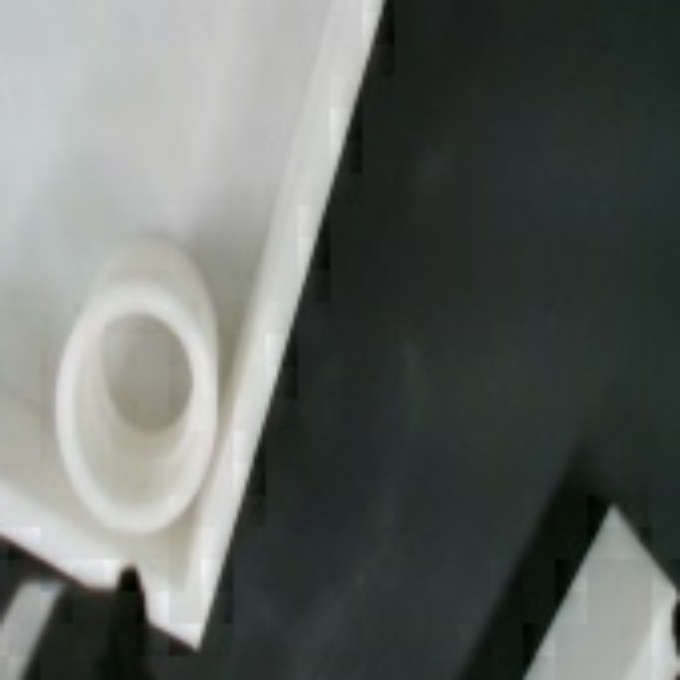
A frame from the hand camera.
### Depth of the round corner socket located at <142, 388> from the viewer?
approx. 16.0 cm

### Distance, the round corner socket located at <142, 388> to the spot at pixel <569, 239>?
approx. 12.1 cm

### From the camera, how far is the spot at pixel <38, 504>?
approx. 13.8 cm

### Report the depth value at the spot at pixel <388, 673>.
approx. 19.4 cm

